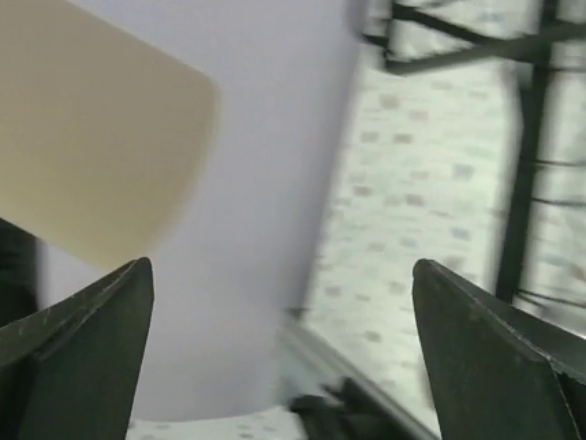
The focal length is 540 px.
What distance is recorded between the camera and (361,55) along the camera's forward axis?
0.845m

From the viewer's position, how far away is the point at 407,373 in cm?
68.4

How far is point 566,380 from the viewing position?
0.228 ft

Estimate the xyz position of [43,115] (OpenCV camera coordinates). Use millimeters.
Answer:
(-78, -33, 166)

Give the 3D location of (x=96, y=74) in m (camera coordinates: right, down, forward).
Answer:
(-0.064, -0.047, 0.172)

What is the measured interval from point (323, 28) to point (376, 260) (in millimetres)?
368

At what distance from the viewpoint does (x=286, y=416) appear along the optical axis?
618 millimetres

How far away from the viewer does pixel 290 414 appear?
62.1 cm

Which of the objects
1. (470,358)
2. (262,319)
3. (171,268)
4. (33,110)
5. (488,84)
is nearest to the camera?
(470,358)

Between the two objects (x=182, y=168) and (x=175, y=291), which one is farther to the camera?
(x=175, y=291)

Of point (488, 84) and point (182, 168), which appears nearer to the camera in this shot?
point (182, 168)

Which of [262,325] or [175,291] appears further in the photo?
[262,325]

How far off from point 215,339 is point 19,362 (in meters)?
0.830

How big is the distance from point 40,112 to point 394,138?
2.068ft

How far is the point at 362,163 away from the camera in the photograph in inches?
31.88

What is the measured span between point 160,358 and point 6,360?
808 millimetres

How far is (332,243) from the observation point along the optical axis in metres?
0.854

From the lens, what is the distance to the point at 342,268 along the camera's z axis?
0.825 m

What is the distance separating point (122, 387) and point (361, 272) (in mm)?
681

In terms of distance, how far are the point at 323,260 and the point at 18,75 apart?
28.72 inches

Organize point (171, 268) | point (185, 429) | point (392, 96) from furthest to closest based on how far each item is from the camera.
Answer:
point (171, 268) → point (392, 96) → point (185, 429)

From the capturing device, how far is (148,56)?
0.181 m

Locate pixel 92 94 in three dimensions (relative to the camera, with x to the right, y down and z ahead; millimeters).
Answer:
(-65, -40, 171)
